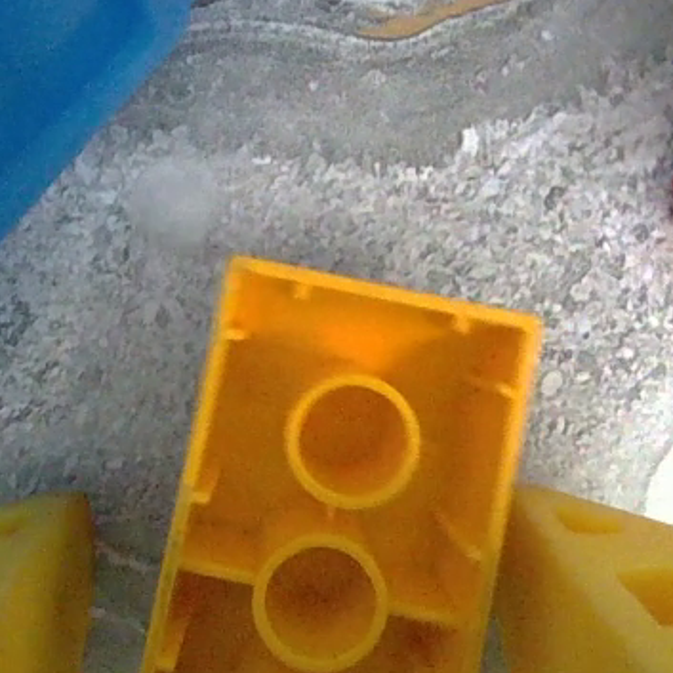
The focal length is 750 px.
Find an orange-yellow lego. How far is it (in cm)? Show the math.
Location: (328, 576)
Edge pixels: (182, 479), (500, 542)
Apparent size = √((500 − 182)² + (542 − 479)²) = 324 px
True size ≈ 3.2 cm
Depth = focal length × true size ÷ apparent size = 750 × 3.2 ÷ 324 = 7.4 cm
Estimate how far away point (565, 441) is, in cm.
9.5
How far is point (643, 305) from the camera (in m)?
0.097
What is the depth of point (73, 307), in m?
0.097
